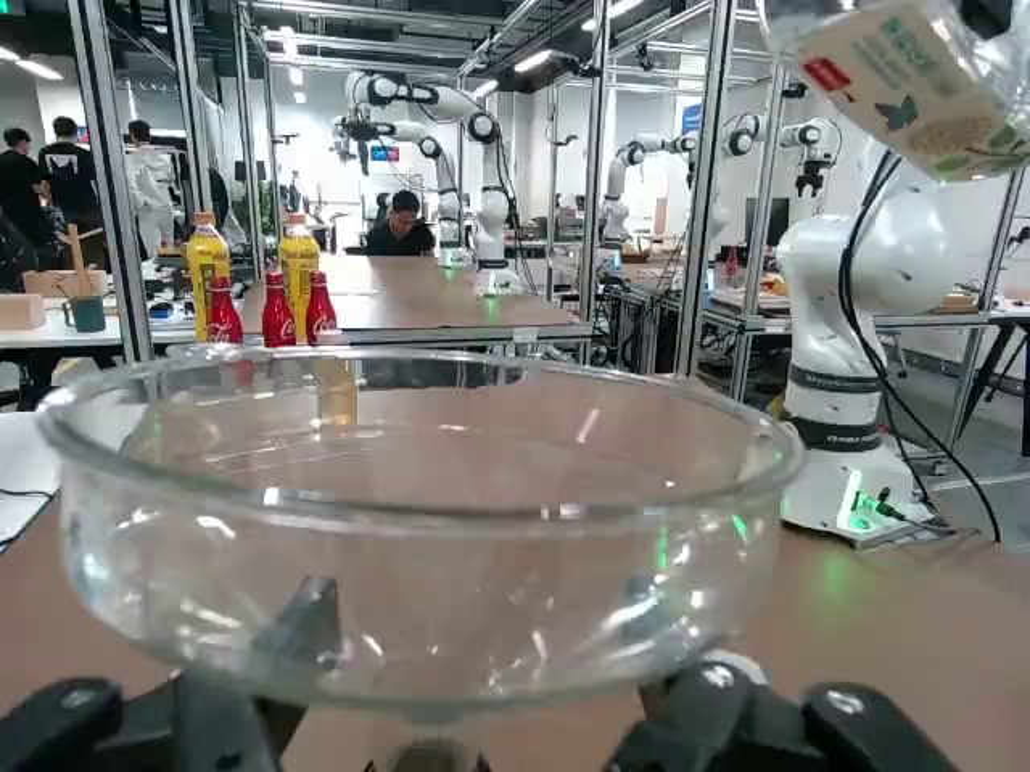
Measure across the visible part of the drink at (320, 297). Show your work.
Physical size ≈ 10.3 cm
Endpoints: (320, 272), (320, 332)
Size in pixels = 332 − 272 = 60 px
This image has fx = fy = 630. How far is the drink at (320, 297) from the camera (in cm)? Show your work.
Depth = focal length × physical size / size in pixels = 630 × 10.3 / 60 = 108.2 cm
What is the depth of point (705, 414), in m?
0.186
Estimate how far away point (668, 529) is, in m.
0.100
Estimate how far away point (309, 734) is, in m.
0.483
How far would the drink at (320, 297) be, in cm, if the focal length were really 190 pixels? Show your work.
Depth = focal length × physical size / size in pixels = 190 × 10.3 / 60 = 32.6 cm
